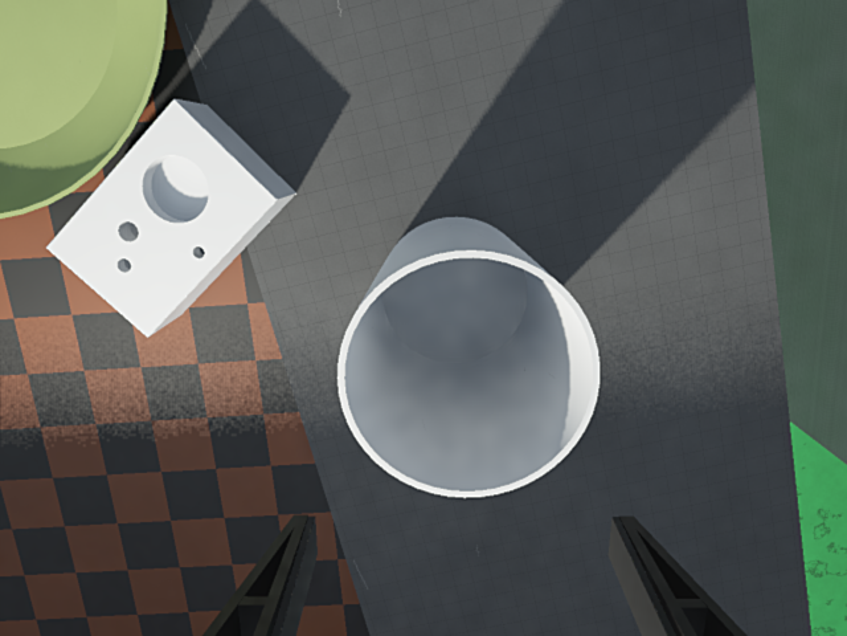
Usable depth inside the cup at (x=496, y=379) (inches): 5.4
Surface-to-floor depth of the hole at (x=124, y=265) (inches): 0.3
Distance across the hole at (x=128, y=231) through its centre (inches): 0.4
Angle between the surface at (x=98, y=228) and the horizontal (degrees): 0
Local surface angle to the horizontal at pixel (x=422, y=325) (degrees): 0
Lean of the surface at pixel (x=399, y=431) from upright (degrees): 1
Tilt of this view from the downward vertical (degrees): 15
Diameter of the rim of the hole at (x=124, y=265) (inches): 0.3
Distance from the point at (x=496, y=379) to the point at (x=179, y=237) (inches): 6.9
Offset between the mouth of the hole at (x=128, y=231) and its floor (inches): 0.5
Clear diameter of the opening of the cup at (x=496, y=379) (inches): 3.5
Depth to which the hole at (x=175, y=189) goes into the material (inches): 0.4
